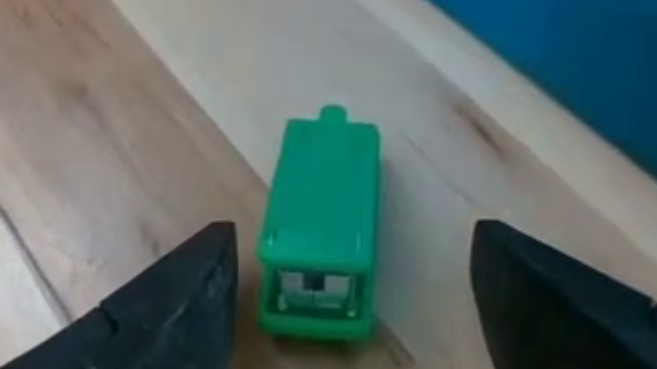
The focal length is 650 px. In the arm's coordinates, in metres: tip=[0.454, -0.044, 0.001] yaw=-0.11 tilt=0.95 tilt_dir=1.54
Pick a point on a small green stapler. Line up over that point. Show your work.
Small green stapler: at (321, 229)
Going straight down, the gripper lands at: (366, 247)
Gap right in the image ≈ -0.006 m
Gap up in the image ≈ 0.000 m
Image right, in the arm's axes = (cos(yaw), sin(yaw)) = (cos(-0.11), sin(-0.11)) = (0.994, -0.110)
Image up, in the arm's axes = (-sin(yaw), cos(yaw)) = (0.110, 0.994)
Move = gap right * image right + gap up * image up = -0.006 * (0.994, -0.110) + 0.000 * (0.110, 0.994) = (-0.006, 0.001) m
Goal = tip + move = (0.454, -0.044) + (-0.006, 0.001) = (0.448, -0.043) m
Distance to move = sqrt((-0.006)^2 + 0.001^2) = 0.006 m
Already lined up (within 0.02 m)? 0.006 < 0.02, so yes
